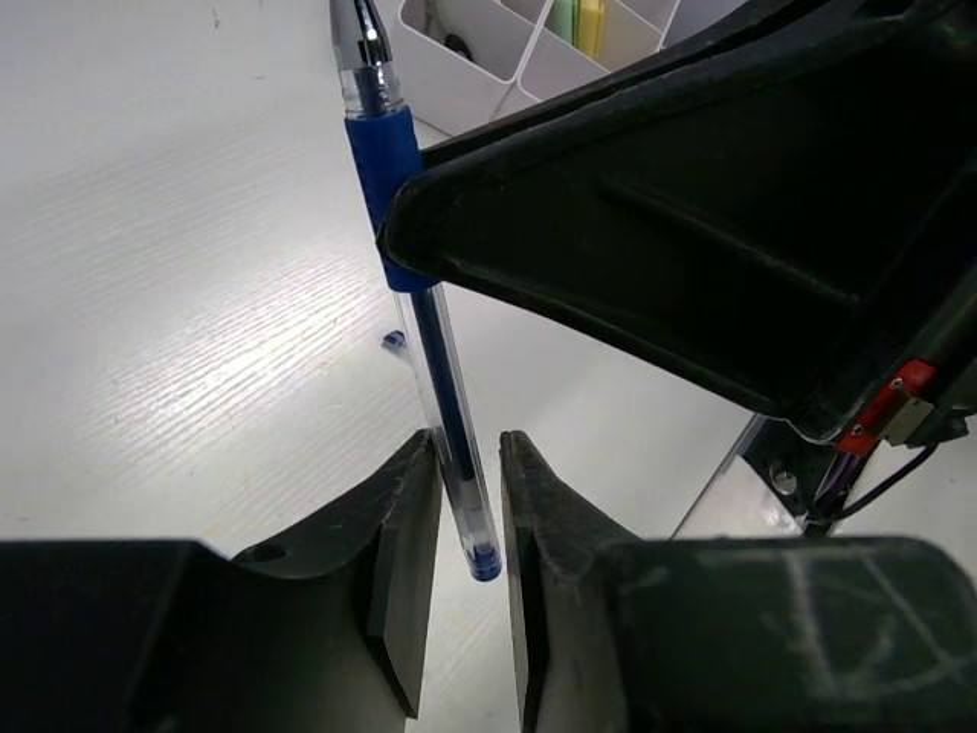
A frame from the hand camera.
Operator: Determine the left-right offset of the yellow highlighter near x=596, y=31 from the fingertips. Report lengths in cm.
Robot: Right by 8.8 cm.
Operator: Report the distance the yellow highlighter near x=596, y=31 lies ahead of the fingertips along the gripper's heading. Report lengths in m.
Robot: About 0.420 m.
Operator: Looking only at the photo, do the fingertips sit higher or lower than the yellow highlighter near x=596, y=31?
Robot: Lower.
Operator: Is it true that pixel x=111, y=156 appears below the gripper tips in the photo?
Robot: No.
